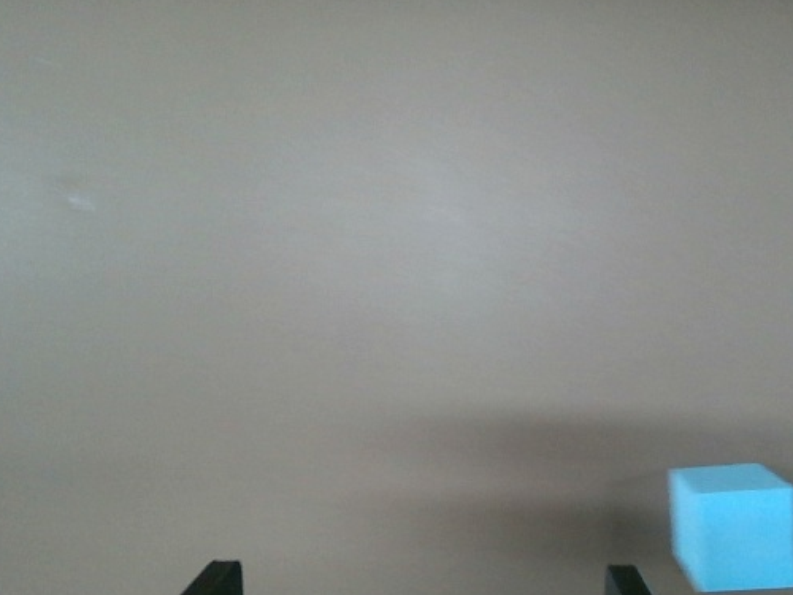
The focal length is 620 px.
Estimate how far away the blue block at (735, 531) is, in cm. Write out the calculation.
Physical size ≈ 7.8 cm
Opposite edges: (732, 465), (739, 589)
Size in the image = √((739 − 732)² + (589 − 465)²) = 124 px
Depth = focal length × physical size ÷ size in the image = 620 × 7.8 ÷ 124 = 39.0 cm
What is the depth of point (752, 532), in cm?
36.6
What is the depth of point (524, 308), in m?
0.427
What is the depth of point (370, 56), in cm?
42.1
